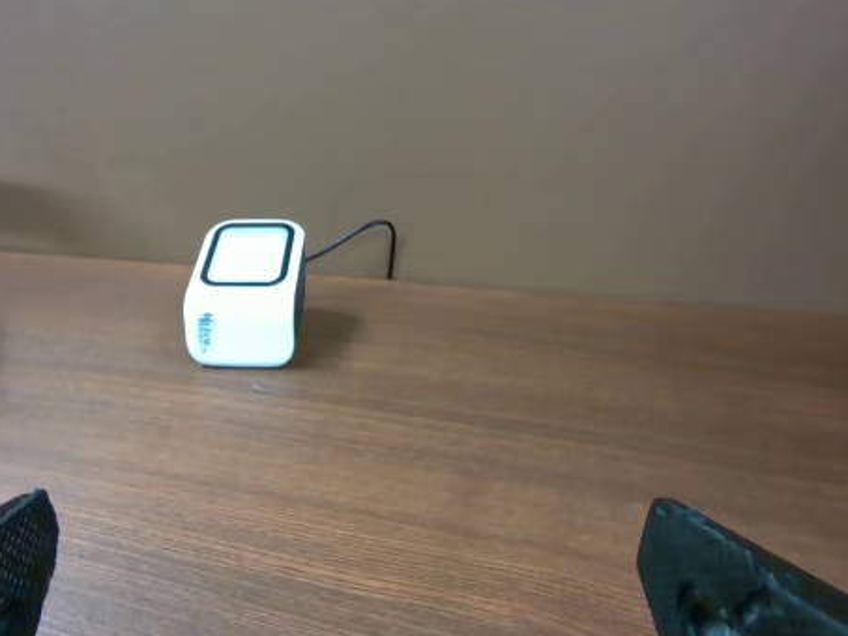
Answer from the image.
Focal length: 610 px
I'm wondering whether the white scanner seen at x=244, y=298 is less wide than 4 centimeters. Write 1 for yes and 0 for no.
0
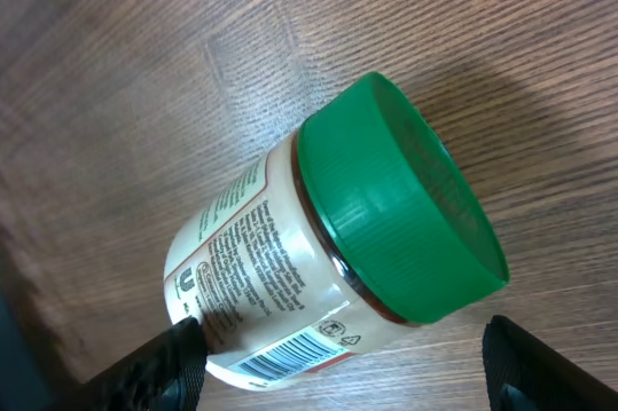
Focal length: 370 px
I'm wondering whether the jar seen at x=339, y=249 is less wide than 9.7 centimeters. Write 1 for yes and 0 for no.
1
